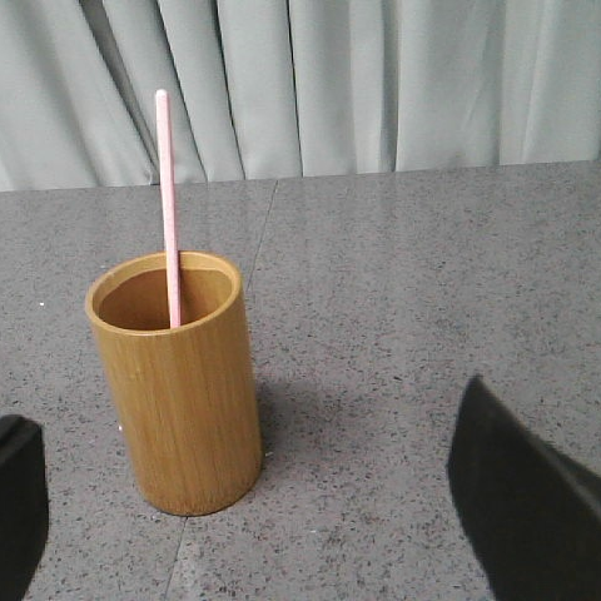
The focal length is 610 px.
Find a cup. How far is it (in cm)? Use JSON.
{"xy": [180, 382], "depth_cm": 30.2}
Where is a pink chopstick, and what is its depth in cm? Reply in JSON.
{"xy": [162, 99], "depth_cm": 33.9}
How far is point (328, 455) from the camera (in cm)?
38.1
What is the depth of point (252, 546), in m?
0.334
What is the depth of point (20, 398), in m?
0.464
